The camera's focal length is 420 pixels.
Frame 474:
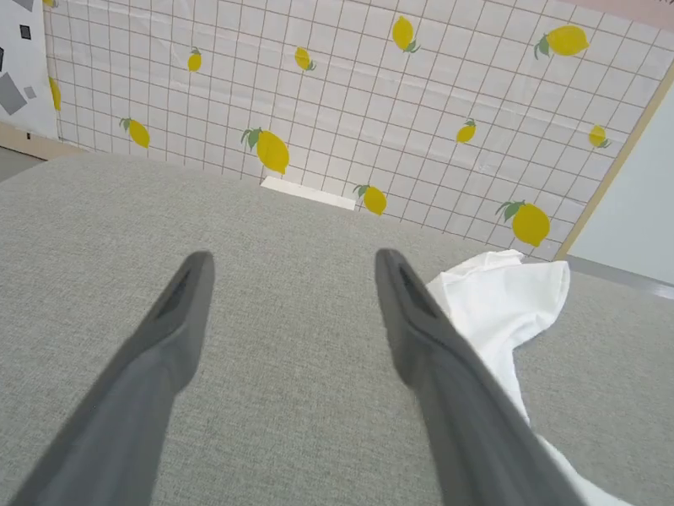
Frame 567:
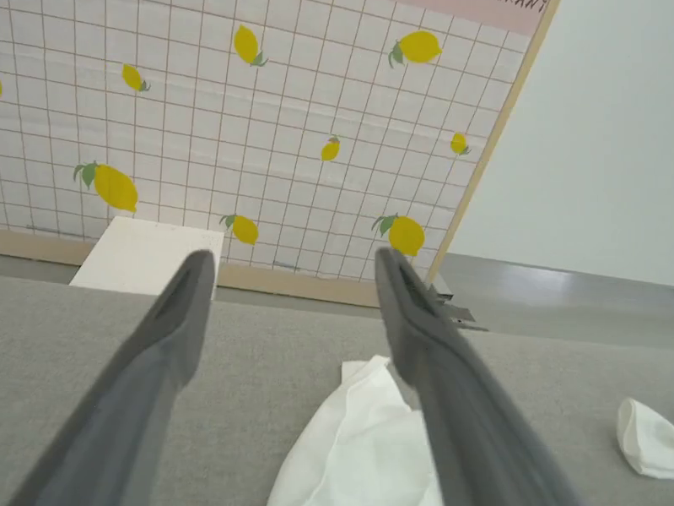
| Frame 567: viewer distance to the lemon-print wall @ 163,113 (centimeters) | 67 |
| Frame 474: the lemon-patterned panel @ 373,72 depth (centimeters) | 82 |
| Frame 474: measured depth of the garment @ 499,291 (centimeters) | 33 |
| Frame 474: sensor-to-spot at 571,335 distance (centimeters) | 35 |
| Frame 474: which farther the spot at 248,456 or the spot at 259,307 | spot at 259,307 |
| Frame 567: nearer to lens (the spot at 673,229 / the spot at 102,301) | spot at 102,301 |
